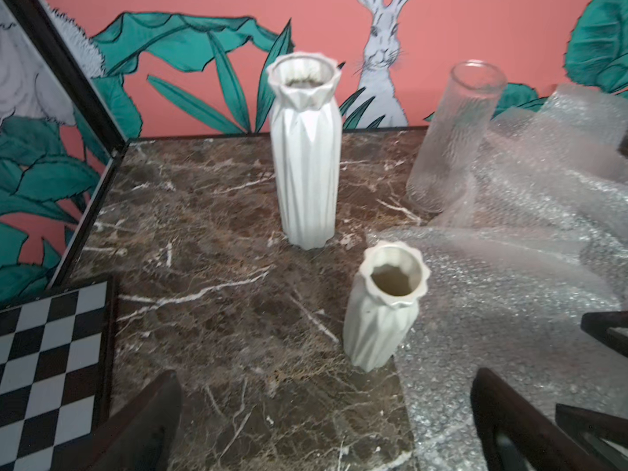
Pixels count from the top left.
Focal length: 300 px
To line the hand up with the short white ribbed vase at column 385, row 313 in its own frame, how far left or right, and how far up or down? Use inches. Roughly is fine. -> To line the gripper up with the short white ribbed vase at column 385, row 313 in its own frame, it should move 2 in right and 3 in down.
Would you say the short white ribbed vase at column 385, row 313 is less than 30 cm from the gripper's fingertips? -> yep
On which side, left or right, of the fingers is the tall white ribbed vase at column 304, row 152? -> The side of the gripper that the tall white ribbed vase at column 304, row 152 is on is the left.
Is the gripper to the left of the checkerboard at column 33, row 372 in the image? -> nope
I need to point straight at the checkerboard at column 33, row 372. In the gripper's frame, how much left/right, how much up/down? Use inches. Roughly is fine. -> The in-plane displacement from the gripper axis to the checkerboard at column 33, row 372 amounts to 12 in left and 8 in down.
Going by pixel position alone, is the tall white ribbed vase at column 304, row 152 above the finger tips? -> Yep.
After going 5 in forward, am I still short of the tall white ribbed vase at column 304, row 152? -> yep
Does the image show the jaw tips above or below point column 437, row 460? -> The jaw tips appear above point column 437, row 460 in the image.
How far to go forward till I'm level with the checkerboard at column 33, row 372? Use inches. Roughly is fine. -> The along-axis distance from the fingertips to the checkerboard at column 33, row 372 works out to 6 in.
